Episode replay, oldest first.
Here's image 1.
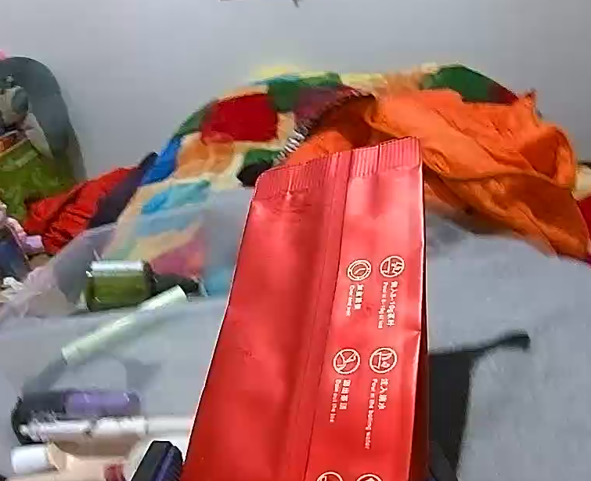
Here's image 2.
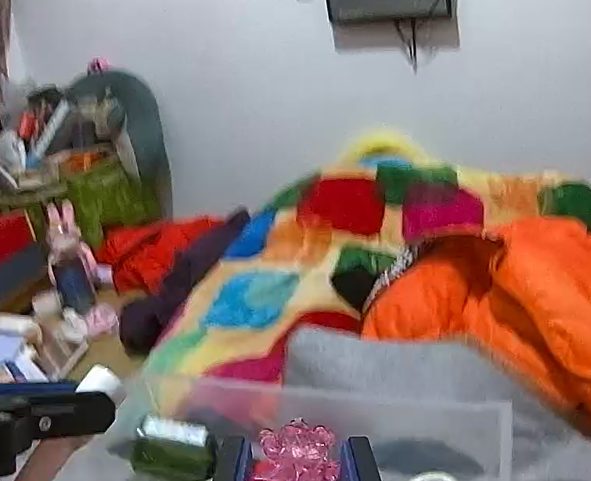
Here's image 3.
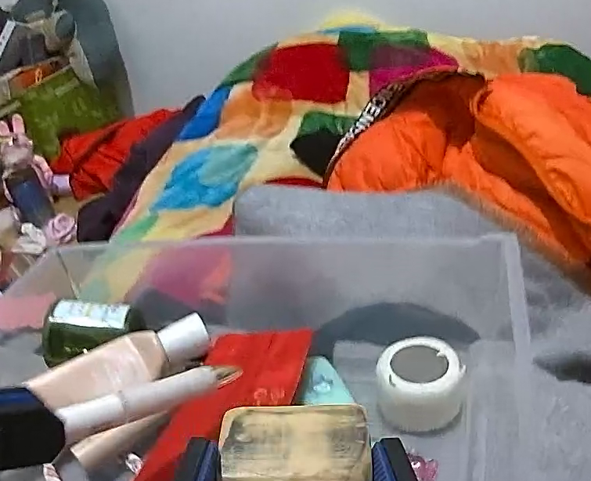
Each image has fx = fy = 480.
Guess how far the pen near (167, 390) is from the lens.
14.3 centimeters

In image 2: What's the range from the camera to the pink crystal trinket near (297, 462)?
11.0 centimeters

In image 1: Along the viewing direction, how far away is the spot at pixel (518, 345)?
24.2 centimeters

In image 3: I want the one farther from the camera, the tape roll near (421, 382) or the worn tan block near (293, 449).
the tape roll

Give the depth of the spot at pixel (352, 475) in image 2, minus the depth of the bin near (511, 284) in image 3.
-6.4 centimeters

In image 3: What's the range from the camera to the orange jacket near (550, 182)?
31.8 centimeters

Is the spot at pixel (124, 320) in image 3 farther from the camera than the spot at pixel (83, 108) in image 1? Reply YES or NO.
NO

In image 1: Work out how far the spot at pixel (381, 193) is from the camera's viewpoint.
12.4 centimeters

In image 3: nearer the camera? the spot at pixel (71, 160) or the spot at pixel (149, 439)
the spot at pixel (149, 439)

